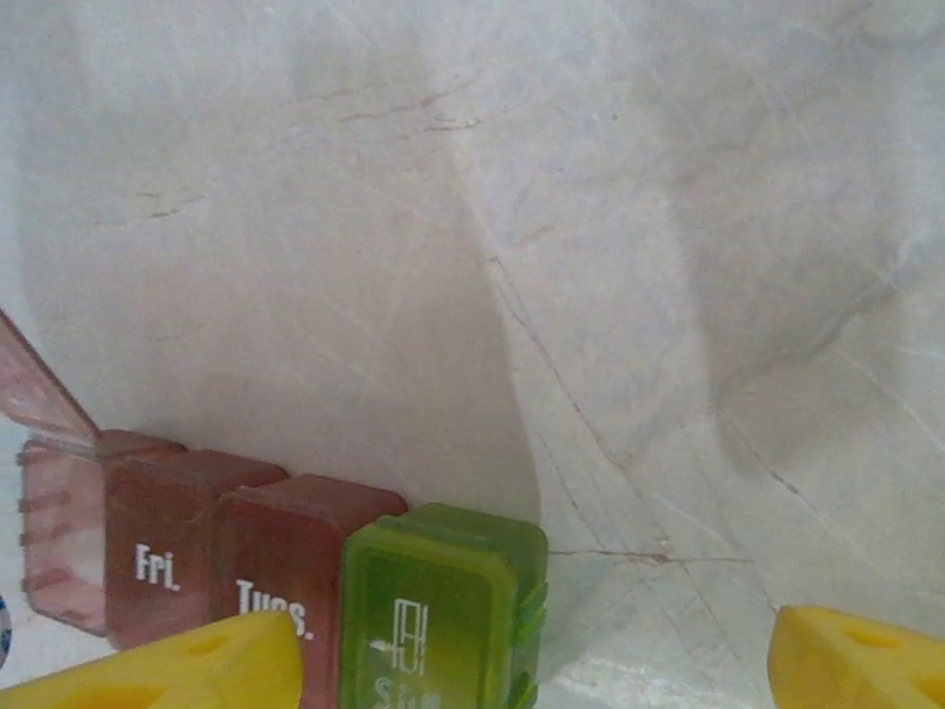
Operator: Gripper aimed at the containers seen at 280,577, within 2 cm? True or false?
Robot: false
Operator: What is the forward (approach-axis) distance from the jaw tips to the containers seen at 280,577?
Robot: 1.6 cm
